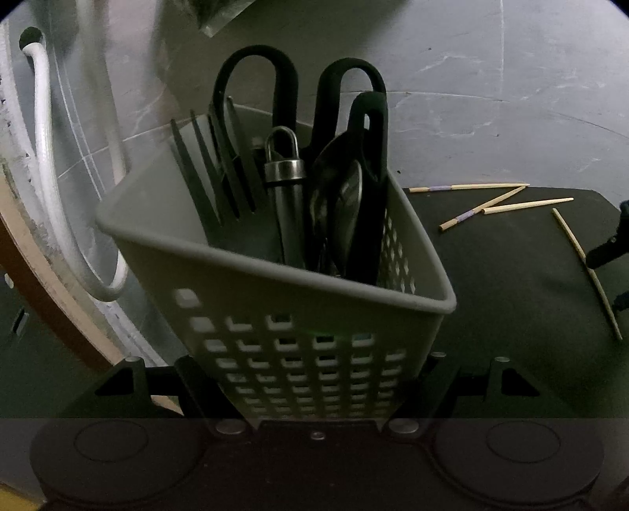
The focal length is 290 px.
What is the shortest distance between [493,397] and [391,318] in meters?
0.037

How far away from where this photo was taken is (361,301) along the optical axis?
0.219 feet

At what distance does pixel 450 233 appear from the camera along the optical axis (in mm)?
309

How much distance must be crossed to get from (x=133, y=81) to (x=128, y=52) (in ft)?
0.142

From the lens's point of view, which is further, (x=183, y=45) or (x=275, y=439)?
(x=183, y=45)

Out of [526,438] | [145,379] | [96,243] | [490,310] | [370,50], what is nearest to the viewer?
[526,438]

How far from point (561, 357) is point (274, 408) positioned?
23.8cm

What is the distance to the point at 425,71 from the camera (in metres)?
0.287

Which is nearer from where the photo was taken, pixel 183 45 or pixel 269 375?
pixel 269 375

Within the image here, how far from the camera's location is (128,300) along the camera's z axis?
0.440 meters

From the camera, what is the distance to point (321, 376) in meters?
0.088

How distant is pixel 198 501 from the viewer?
0.114ft

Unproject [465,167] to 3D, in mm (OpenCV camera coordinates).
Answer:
(217, -148, 376)

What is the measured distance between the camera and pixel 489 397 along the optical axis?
6.3 cm

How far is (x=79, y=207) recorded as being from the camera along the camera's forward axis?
32.1cm

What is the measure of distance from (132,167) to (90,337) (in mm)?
288

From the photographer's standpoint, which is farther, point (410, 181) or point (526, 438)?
point (410, 181)

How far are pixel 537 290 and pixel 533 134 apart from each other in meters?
0.278

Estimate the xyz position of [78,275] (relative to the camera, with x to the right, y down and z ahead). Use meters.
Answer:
(-0.222, 0.007, 0.204)

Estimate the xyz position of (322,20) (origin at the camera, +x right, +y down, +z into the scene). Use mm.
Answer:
(4, -279, 244)

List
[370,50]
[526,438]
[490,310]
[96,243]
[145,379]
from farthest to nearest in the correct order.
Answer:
[96,243], [370,50], [490,310], [145,379], [526,438]

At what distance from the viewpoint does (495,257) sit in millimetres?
274

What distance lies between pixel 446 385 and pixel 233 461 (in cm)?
6.0
